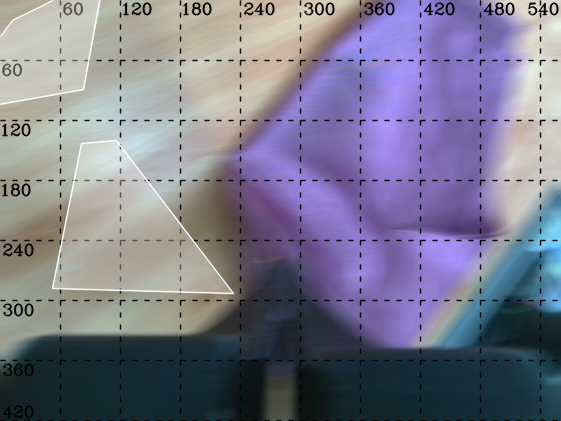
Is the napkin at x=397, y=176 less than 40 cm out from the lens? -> Yes
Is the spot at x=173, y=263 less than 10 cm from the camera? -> No
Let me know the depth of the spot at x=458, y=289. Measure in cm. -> 35.4 cm
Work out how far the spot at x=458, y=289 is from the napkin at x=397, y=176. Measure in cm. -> 16.6 cm
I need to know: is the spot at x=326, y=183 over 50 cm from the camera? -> No
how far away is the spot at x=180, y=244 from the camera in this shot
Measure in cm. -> 17.1 cm
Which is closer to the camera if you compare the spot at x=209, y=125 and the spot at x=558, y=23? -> The spot at x=209, y=125
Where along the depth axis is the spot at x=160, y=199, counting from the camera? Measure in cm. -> 16.2 cm
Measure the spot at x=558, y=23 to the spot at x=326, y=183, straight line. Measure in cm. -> 33.7 cm
